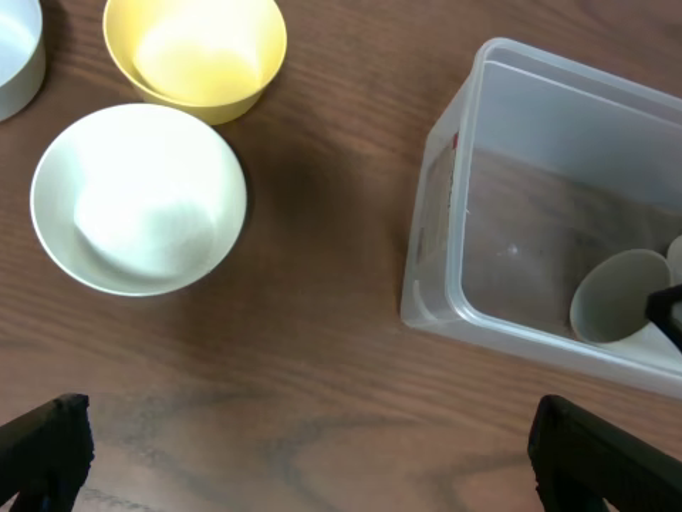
Which image half, right or left, should the arm drop a lid in so it shares a side with the white cup near 138,194?
Answer: left
To approach the yellow cup near 195,49 from its side facing away from the gripper, should you come in from the right or left, in the camera's view?
Answer: left
